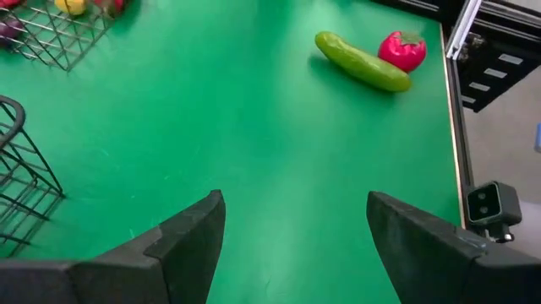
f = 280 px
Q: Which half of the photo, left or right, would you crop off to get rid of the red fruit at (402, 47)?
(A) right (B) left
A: (A)
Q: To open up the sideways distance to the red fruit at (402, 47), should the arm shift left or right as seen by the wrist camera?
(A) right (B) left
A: (B)
